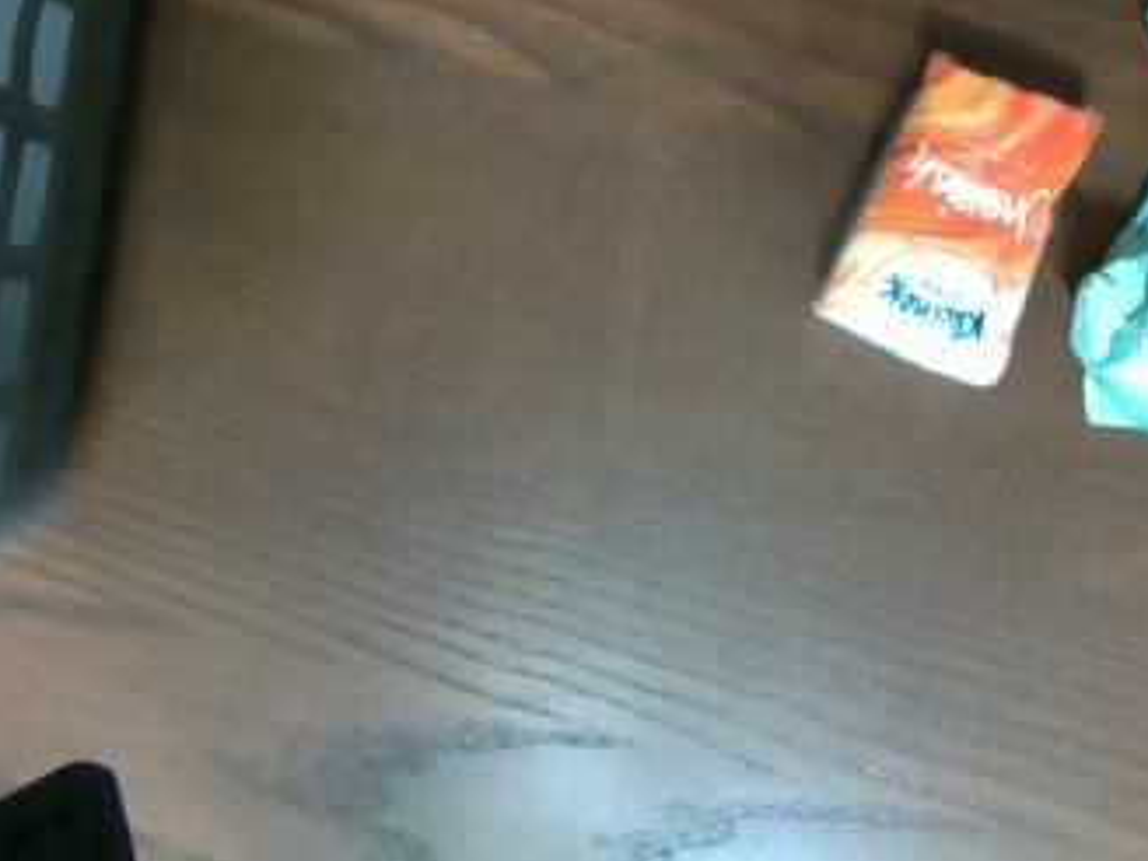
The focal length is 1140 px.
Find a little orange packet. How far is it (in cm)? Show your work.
Location: (992, 145)
Edges: (902, 355), (1009, 85)
Apparent size = sqrt((1009 - 902)^2 + (355 - 85)^2) = 290 px
Real size: about 7.2 cm
Depth = focal length * real size / apparent size = 1140 * 7.2 / 290 = 28.3 cm
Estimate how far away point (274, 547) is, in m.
0.340
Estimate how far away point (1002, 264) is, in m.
0.284
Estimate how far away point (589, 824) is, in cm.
33.2
